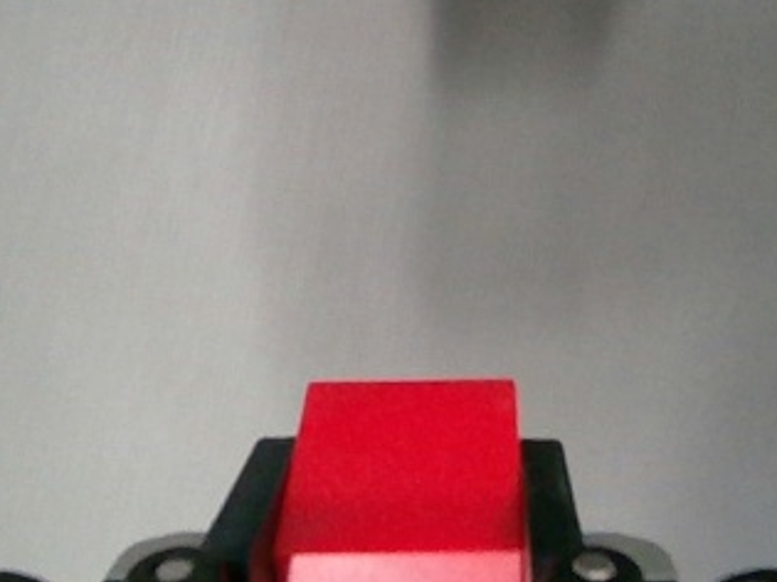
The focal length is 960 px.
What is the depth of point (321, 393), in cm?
15.4
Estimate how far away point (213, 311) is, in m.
0.257
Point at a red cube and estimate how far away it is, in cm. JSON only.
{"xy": [403, 519], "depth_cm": 13.3}
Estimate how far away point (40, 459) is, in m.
0.286
